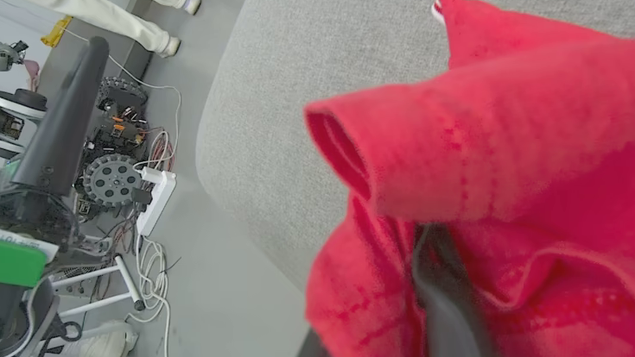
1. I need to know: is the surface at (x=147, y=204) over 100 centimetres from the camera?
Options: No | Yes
Yes
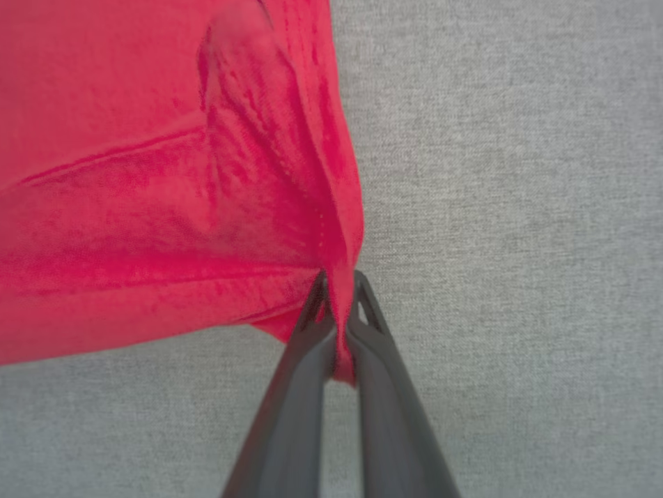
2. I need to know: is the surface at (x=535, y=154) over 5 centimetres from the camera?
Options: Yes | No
Yes
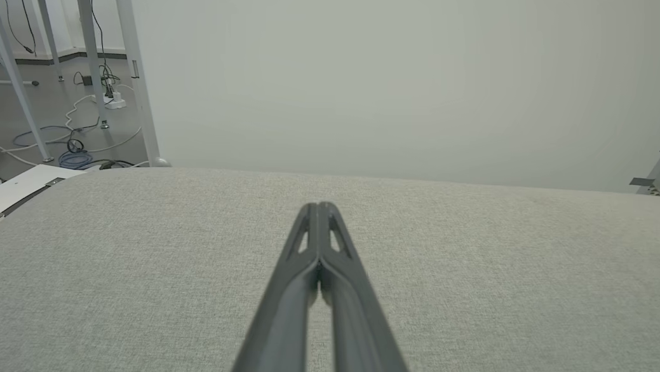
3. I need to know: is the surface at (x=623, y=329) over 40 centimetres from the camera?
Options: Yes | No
No
